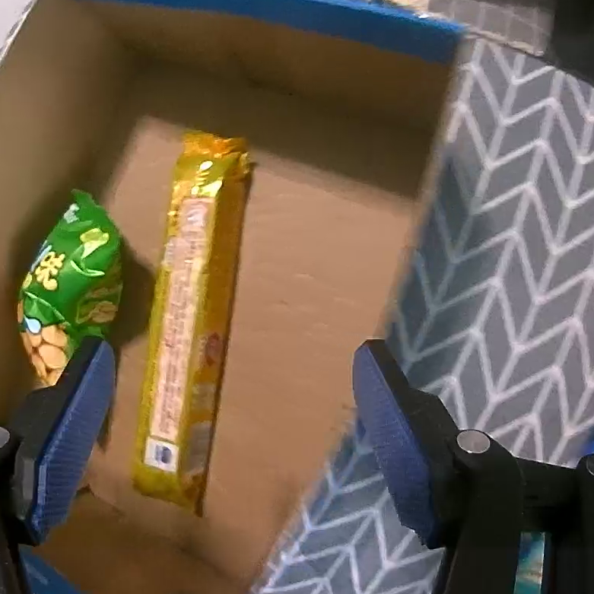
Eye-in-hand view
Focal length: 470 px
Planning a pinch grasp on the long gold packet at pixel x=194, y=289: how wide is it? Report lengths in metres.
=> About 0.043 meters.
